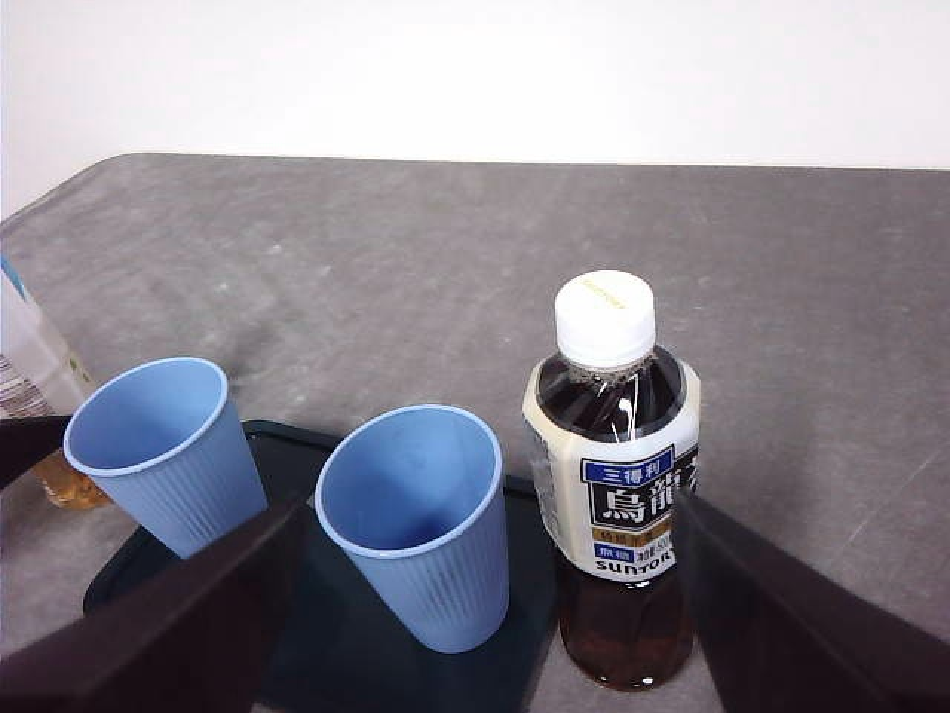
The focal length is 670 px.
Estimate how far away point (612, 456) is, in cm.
21.0
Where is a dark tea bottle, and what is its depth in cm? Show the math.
Location: (616, 476)
Opposite edges: (535, 477), (697, 482)
Size in pixels = √((697 − 535)² + (482 − 477)²) = 162 px
Real size ≈ 5.6 cm
Depth = focal length × real size ÷ size in pixels = 670 × 5.6 ÷ 162 = 23.2 cm
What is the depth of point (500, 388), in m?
0.479
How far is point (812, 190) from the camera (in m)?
0.604
